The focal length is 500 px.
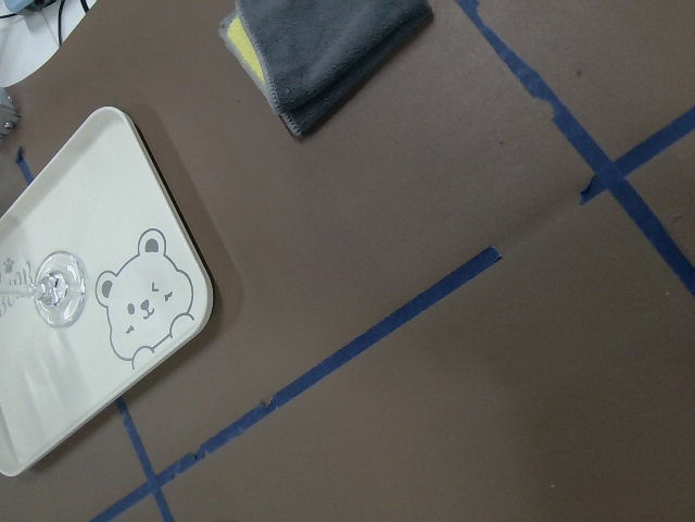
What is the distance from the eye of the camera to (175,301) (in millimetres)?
397

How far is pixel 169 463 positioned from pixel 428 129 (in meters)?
0.317

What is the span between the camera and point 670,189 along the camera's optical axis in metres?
0.258

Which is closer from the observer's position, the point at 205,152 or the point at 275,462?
the point at 275,462

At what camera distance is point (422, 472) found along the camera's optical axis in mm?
306

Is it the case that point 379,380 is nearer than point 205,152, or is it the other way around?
point 379,380

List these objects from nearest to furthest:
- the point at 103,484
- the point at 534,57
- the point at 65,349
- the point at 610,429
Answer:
the point at 610,429 < the point at 534,57 < the point at 103,484 < the point at 65,349

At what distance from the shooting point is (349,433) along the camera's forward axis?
1.077 ft

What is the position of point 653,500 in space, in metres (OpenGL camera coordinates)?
(0.154, -0.122, -0.253)

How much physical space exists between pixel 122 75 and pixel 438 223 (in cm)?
32.0

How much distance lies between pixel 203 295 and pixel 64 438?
0.197 metres

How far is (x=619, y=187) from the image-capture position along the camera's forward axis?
0.268m

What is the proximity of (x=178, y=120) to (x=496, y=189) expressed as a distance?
264 mm

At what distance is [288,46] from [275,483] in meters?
0.304

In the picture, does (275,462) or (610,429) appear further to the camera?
(275,462)

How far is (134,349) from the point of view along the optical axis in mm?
415

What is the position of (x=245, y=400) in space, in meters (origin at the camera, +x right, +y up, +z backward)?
(-0.075, -0.103, -0.366)

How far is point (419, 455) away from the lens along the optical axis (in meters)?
0.307

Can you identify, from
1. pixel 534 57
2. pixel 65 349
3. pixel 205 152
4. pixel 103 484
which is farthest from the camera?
pixel 65 349

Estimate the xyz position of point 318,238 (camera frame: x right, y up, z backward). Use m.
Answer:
(-0.021, 0.014, -0.347)

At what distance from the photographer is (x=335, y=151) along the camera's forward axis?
346 mm

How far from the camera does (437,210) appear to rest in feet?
1.022

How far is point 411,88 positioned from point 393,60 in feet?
0.079
